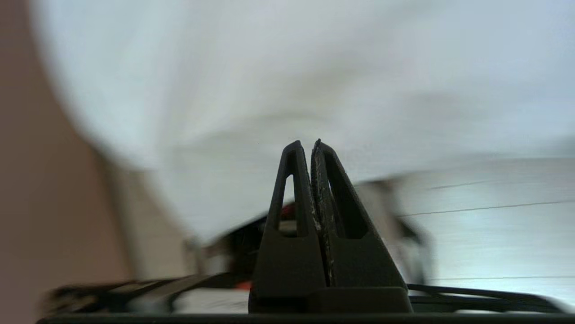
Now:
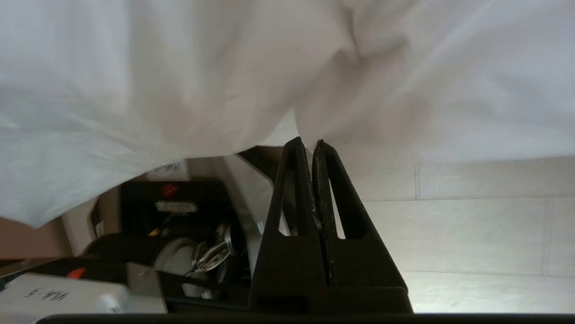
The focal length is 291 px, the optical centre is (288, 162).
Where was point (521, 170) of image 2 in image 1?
out of view
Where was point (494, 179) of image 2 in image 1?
out of view
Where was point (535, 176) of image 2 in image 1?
out of view
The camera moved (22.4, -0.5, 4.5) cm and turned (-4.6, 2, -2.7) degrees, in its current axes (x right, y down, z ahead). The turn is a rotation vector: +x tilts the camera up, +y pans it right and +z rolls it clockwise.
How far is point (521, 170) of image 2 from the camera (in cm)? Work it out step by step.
Same point in image 1: out of view, so can't triangulate
Estimated depth ≈ 62.2 cm
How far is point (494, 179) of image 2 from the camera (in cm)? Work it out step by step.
Same point in image 1: out of view, so can't triangulate
Estimated depth ≈ 64.6 cm
